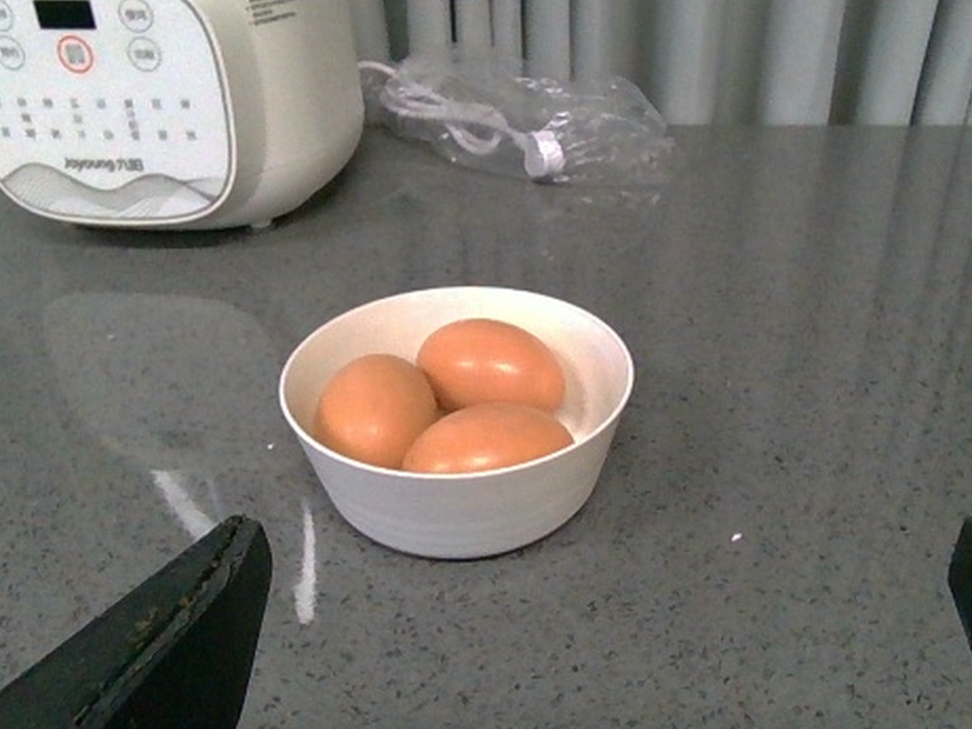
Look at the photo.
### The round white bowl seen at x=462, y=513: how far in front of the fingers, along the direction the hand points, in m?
0.116 meters

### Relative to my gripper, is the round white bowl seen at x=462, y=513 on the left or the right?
left

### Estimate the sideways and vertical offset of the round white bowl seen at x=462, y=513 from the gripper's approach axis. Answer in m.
left by 0.027 meters, down by 0.096 meters

